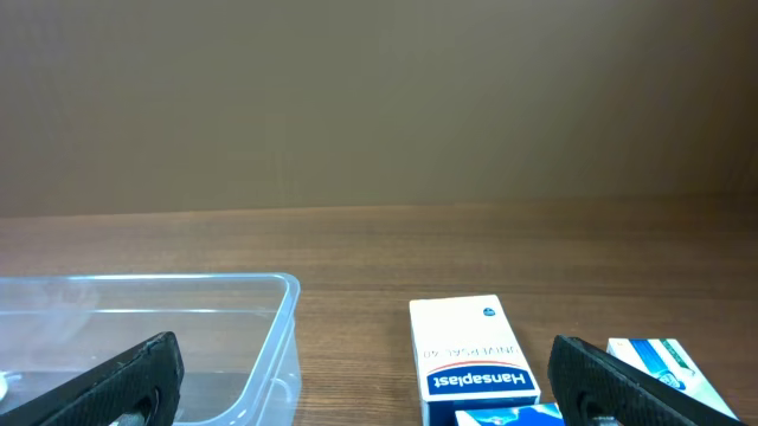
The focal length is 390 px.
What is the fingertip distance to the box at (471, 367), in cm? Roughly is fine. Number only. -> 21
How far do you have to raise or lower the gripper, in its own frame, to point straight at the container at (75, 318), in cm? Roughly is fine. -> 14 down
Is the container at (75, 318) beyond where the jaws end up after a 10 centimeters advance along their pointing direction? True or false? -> true
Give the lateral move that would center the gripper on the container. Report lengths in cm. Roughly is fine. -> 25 left
